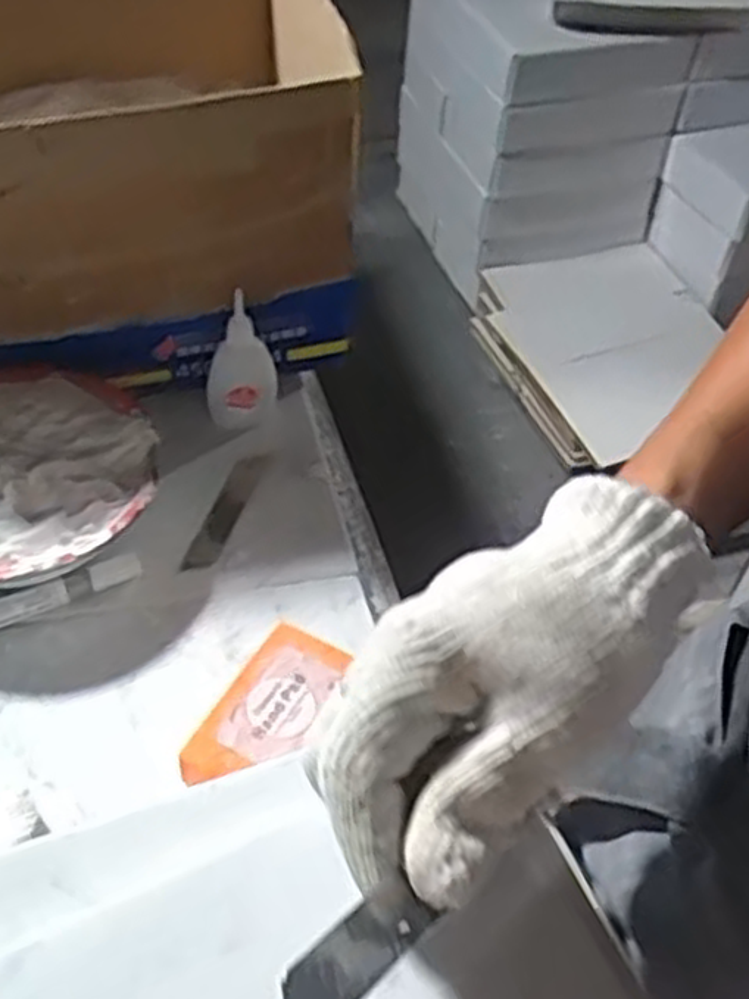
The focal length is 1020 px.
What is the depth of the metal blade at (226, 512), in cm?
62.8
